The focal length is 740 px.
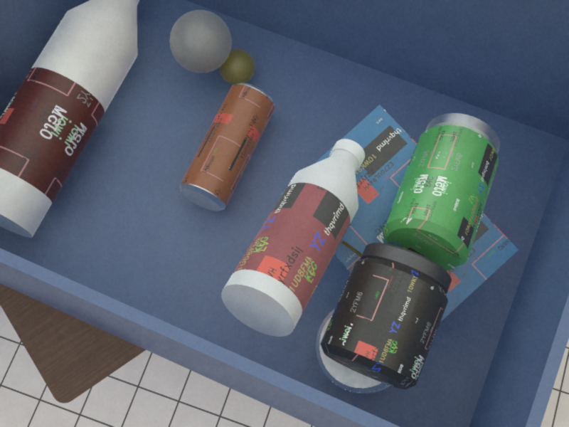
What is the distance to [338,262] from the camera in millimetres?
778

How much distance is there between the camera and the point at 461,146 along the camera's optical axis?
658 millimetres

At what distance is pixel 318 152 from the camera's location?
2.696ft

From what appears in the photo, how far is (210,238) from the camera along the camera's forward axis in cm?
79.2

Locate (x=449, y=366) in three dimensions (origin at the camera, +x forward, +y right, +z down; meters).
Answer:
(0.739, 0.164, 0.151)

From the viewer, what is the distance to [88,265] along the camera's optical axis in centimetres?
78.6

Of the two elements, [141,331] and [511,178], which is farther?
[511,178]

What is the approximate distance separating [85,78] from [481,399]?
510 mm

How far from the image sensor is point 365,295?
1.975 ft

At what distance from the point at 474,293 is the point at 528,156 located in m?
0.169

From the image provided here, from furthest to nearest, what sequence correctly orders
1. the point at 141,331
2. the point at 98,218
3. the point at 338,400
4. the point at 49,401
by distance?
the point at 98,218, the point at 49,401, the point at 141,331, the point at 338,400

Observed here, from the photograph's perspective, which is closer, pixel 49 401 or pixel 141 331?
pixel 141 331

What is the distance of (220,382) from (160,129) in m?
0.292

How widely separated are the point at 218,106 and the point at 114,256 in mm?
205

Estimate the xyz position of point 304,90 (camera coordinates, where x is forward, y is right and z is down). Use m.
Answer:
(0.849, 0.022, -0.141)

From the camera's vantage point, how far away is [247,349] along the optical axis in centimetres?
75.1

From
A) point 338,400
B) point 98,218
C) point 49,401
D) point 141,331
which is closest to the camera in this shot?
point 338,400

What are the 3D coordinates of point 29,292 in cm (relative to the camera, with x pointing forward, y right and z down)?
(71.9, -24.6, 7.6)

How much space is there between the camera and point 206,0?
34.43 inches

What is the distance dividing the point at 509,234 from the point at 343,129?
21.2 cm

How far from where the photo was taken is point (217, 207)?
776mm

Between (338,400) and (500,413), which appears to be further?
(500,413)

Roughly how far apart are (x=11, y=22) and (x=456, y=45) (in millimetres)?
458
